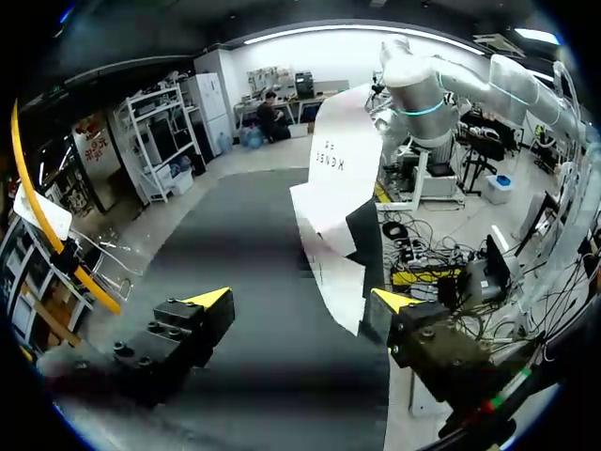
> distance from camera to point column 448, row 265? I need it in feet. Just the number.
3.5
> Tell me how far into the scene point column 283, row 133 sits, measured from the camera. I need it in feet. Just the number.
12.6
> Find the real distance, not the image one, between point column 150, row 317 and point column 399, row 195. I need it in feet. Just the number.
6.5
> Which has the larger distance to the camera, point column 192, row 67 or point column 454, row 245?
point column 192, row 67
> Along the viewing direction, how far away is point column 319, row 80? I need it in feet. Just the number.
12.3
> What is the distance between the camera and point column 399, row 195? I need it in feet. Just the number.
5.7
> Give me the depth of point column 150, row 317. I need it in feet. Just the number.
1.1
